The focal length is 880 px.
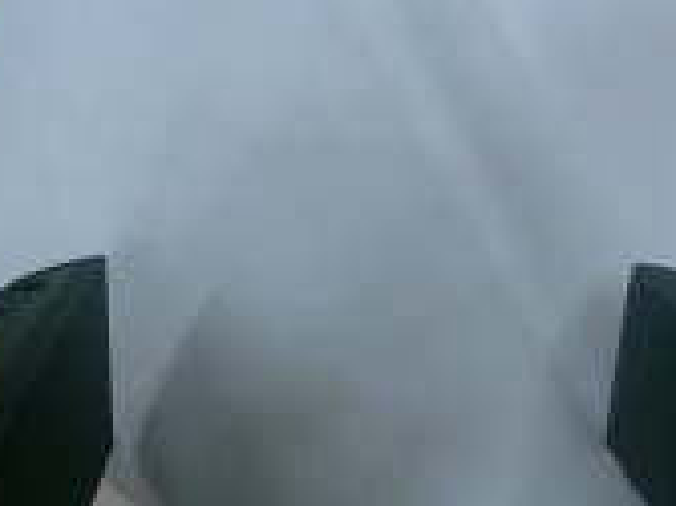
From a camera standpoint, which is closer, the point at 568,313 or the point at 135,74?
the point at 568,313

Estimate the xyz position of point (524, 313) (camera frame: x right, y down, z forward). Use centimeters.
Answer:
(2.2, 0.7, 10.5)

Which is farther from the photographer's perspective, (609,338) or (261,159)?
(261,159)

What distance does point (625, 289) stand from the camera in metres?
0.103

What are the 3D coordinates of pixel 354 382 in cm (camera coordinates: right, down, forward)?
(0.2, 1.6, 10.9)

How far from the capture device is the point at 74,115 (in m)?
0.149

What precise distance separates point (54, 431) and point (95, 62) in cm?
8.8

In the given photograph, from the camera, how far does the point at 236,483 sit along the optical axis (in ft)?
0.369

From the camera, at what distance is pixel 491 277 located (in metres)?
0.108

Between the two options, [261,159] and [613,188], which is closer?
[613,188]

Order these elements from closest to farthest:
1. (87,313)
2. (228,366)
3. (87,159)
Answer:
(87,313) < (228,366) < (87,159)

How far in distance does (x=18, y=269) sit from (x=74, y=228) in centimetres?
1.2

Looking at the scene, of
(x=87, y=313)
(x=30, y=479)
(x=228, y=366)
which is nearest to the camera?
(x=30, y=479)

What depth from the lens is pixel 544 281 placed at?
105 millimetres

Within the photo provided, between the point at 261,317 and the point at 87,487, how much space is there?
3.5 centimetres

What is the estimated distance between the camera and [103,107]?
0.147 m

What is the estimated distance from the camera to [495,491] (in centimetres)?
9.9

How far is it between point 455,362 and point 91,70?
0.085 metres

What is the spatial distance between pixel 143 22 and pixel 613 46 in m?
0.078

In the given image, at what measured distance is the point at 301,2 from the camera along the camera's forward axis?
13.6cm

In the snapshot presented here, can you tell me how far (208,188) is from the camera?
0.131 meters

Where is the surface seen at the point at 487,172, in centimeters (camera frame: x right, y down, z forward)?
(1.9, -1.0, 11.3)
